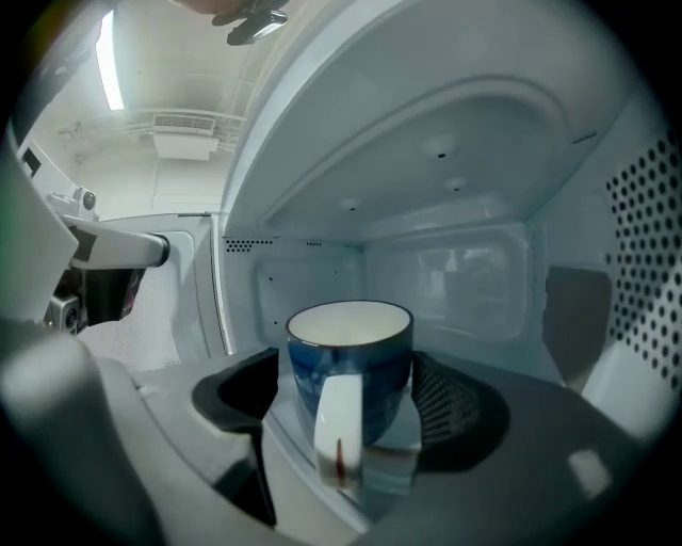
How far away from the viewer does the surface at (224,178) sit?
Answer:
Approx. 229.4 centimeters.
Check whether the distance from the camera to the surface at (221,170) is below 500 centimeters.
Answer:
Yes.
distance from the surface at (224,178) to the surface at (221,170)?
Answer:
Approx. 18.9 centimeters.
